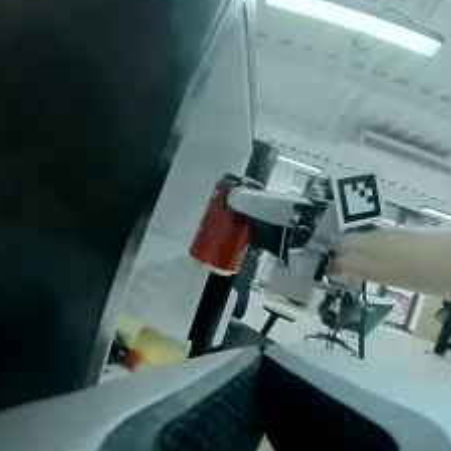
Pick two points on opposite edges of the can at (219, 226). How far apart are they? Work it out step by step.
Physical span ≈ 6.7 cm
Edges: (201, 219), (249, 239)
Apparent span = √((249 - 201)² + (239 - 219)²) = 52 px
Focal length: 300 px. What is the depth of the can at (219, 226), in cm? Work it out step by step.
Depth = focal length × physical span / apparent span = 300 × 6.7 / 52 = 38.7 cm
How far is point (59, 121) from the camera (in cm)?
16.9
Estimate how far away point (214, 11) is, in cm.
17.9
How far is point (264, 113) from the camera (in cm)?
460.5
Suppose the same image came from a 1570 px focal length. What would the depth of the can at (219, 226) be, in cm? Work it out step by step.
Depth = focal length × physical span / apparent span = 1570 × 6.7 / 52 = 202.3 cm
